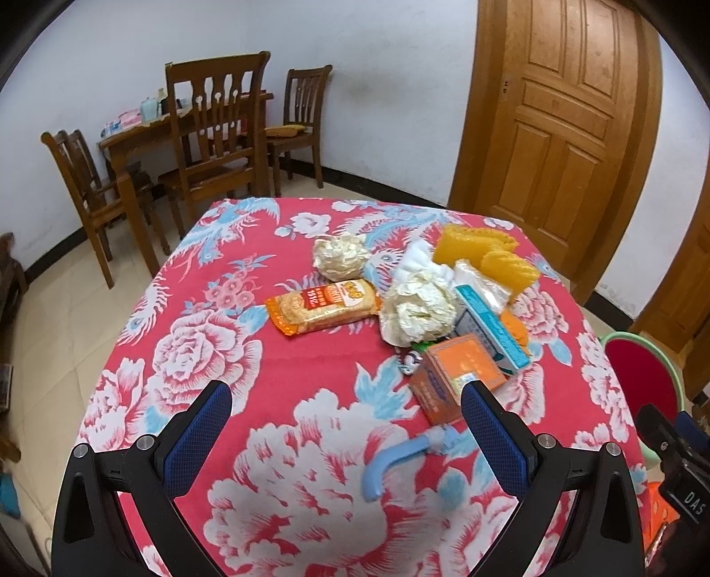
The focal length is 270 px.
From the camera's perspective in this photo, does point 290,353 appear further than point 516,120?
No

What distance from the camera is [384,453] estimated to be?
6.17 inches

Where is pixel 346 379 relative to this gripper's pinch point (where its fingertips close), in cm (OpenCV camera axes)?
(-0.1, 2.5, 8.0)

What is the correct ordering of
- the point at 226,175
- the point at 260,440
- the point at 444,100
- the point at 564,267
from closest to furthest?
the point at 260,440, the point at 226,175, the point at 444,100, the point at 564,267

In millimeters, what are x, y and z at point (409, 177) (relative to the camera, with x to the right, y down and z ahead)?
(372, -772, 1523)

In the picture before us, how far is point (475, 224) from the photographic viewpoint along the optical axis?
427 millimetres

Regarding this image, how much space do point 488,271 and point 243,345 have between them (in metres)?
0.25

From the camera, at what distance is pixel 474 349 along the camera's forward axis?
0.17 meters

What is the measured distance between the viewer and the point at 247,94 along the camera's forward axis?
86.6 cm

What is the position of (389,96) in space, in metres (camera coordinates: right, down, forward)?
(0.238, -1.215, 1.265)

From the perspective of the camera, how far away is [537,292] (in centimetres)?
30.6

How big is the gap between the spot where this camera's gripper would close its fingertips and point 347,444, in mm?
76

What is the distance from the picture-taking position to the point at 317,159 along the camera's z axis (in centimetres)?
171.4

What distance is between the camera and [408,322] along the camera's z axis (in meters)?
0.19

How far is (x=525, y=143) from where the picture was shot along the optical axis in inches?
42.98

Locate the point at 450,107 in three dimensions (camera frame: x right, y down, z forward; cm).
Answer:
(53.5, -103.2, 109.9)

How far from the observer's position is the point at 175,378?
0.20 metres

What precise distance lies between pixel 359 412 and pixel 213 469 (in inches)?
4.58

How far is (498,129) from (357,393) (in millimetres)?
1646

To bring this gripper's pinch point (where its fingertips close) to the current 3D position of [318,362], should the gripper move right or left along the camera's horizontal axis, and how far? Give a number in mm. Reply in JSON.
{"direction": "left", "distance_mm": 25}

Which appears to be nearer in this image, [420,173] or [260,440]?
[260,440]

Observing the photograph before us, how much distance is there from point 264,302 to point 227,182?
99.2cm

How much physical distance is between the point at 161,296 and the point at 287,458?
9.10 inches

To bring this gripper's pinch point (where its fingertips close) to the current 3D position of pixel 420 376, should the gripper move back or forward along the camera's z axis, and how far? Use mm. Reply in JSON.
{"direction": "forward", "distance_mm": 54}

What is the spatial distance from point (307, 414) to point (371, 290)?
0.13 meters

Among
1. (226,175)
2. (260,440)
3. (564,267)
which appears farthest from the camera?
(564,267)
